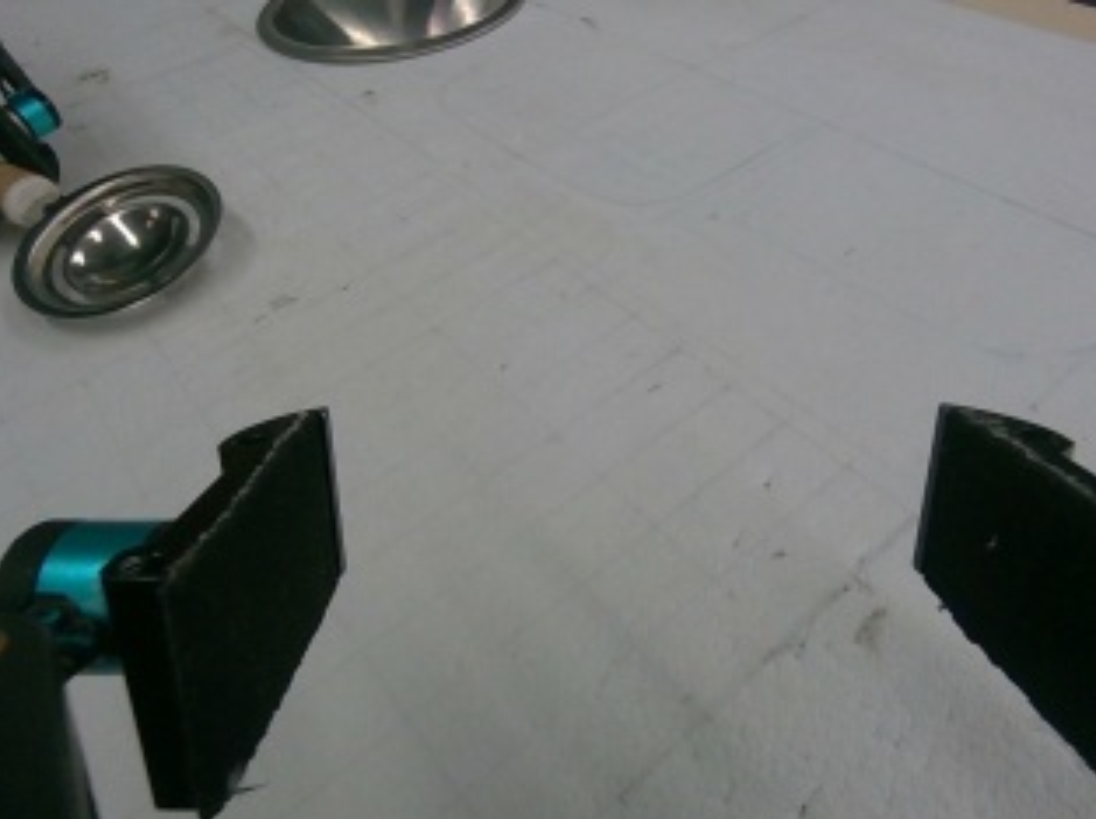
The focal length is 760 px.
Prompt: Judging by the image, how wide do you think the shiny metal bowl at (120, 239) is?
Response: 2.8 inches.

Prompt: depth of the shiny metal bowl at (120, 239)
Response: 10.5 inches.

